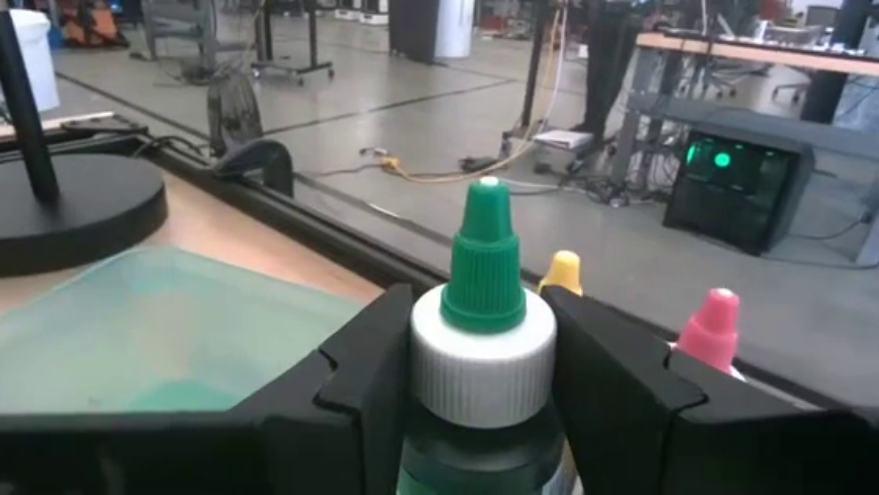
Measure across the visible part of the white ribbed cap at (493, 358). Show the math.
True span ≈ 2.5 cm
Edges: (412, 354), (554, 362)
Span in the image = sqrt((554 - 412)^2 + (362 - 354)^2) = 142 px
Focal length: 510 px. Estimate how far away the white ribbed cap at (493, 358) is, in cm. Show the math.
Depth = focal length * true span / span in the image = 510 * 2.5 / 142 = 9.0 cm
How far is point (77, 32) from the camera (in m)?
4.832
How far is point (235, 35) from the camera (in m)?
4.699
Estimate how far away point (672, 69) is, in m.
2.550
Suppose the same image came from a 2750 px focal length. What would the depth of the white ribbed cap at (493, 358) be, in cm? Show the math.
Depth = focal length * true span / span in the image = 2750 * 2.5 / 142 = 48.4 cm
